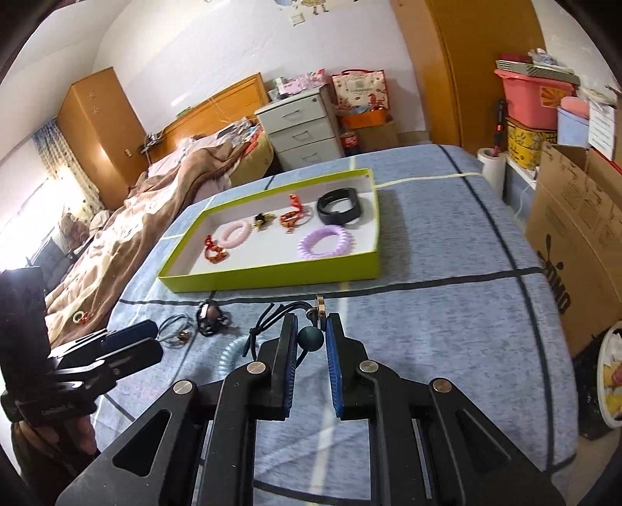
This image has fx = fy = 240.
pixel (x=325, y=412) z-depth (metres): 0.138
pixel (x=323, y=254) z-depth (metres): 0.238
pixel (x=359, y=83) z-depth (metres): 1.200
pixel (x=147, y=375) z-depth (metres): 0.206
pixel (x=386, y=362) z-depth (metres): 0.149
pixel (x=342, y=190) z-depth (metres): 0.293
